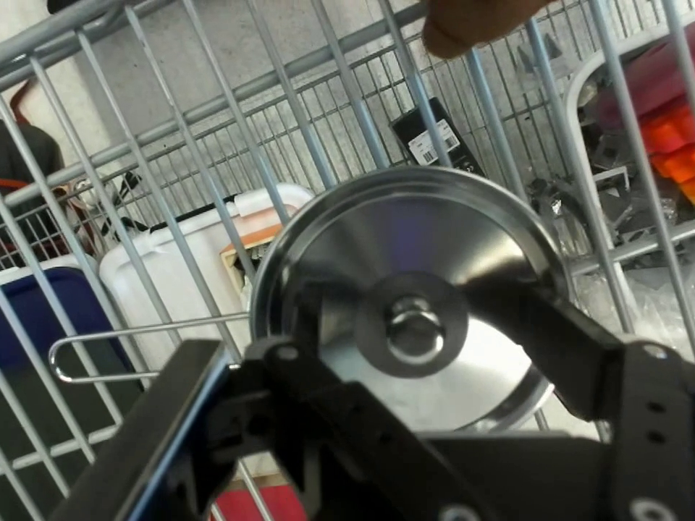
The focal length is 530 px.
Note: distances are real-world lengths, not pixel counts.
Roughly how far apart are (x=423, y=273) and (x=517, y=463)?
0.09 m

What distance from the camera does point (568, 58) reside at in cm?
68.7

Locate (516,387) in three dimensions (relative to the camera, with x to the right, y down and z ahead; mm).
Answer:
(58, 44, 184)

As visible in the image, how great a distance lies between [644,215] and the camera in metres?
0.62

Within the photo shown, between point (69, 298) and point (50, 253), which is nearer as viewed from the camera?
point (69, 298)

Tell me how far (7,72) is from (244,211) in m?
0.42

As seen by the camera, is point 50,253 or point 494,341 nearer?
point 494,341

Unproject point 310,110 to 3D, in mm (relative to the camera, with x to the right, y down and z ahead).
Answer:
(-53, -218, 770)

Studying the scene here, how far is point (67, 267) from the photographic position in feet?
2.09

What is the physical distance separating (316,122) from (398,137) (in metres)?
0.17

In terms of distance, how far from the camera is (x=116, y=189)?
90.7cm

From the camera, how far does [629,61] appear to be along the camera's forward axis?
59.2 centimetres

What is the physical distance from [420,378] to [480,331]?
1.03 inches

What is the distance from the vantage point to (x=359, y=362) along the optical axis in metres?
0.18

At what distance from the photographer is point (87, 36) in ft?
0.62

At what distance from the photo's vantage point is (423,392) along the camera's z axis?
183 millimetres

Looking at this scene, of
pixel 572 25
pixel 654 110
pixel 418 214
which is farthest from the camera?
pixel 572 25
